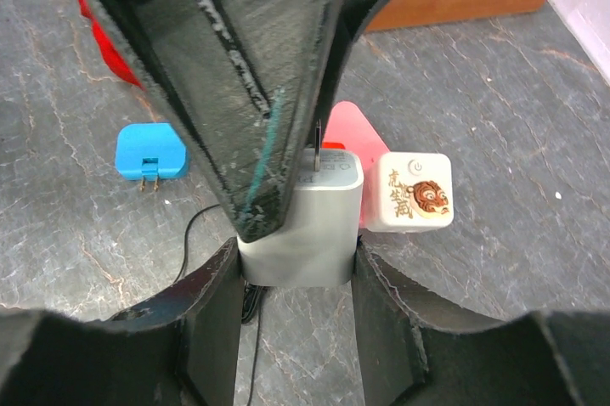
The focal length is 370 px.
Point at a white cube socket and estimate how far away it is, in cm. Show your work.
Position in the image: (409, 178)
Endpoints: (408, 153), (408, 232)
Apparent size = 232 - 153 = 79 px
Physical size ≈ 5.9 cm
Distance = focal length · physical size / apparent size = 370 · 5.9 / 79 = 27.6 cm
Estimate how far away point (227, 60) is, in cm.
8.9
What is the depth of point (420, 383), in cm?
6.2
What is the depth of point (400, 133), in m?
0.40
